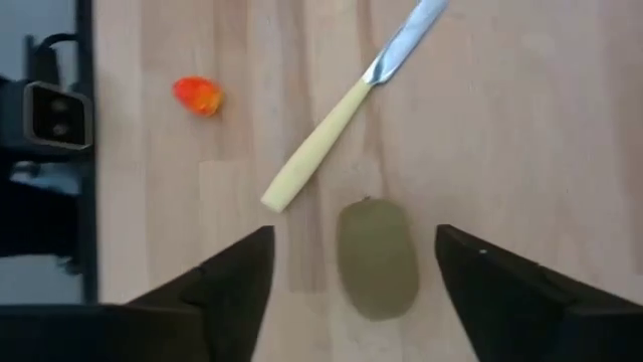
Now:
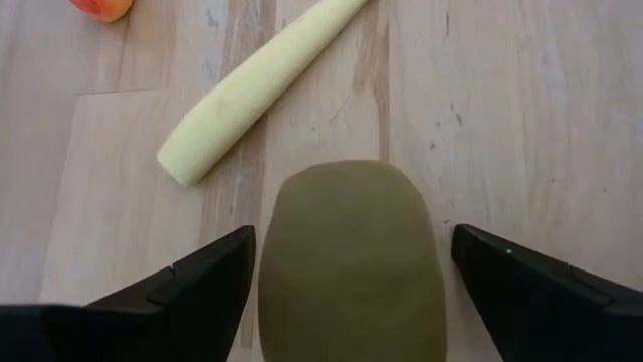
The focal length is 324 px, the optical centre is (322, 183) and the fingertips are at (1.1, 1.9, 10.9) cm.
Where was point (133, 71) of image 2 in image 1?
[229, 144]
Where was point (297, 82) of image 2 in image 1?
[334, 146]
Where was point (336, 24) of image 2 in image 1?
[351, 112]
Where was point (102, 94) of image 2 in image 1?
[213, 160]
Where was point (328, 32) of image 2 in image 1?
[347, 118]
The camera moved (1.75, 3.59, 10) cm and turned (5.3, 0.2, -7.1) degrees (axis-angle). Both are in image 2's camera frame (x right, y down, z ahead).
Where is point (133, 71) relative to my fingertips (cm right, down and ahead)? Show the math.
In image 1: (229, 144)
Lens distortion: small
Without the rotation = (229, 144) rotated by (-5.3, -0.2, 7.1) degrees = (232, 163)
Parallax in x = 232 - 133 = 99 px
Pixels from centre = 232 - 322 = -90 px
Depth = (focal length · move right - pixels from centre · move ahead) / parallax = (324 · 1.75 - (-90) · 10) / 99 = (567 - (-900)) / 99 = 1467 / 99 = 14.8 cm
Right of the camera ≈ -8.8 cm
Down from the camera ≈ -5.1 cm
Offset = (right, down, depth) - fingertips = (-8.8, -5.1, 14.8) - (1.1, 1.9, 10.9) = (-9.9, -7.0, 3.9) cm
Between the fingers? no
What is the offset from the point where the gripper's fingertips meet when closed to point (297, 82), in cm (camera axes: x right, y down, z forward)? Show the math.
In image 1: (334, 146)
Lens distortion: small
Without the rotation = (334, 146) rotated by (-5.3, -0.2, 7.1) degrees = (335, 178)
Parallax in y = 178 - 82 = 96 px
Pixels from centre = 178 - 183 = -5 px
Depth = (focal length · move down - pixels from centre · move ahead) / parallax = (324 · 3.59 - (-5) · 10) / 96 = (1163.16 - (-50)) / 96 = 1213.16 / 96 = 12.6 cm
Right of the camera = (x - centre x) · depth / focal length = (297 - 322) · 12.6 / 324 = -1.0 cm
Down from the camera = (y - centre y) · depth / focal length = (82 - 183) · 12.6 / 324 = -3.9 cm
Offset = (right, down, depth) - fingertips = (-1.0, -3.9, 12.6) - (1.1, 1.9, 10.9) = (-2.1, -5.8, 1.7) cm
Between the fingers? no
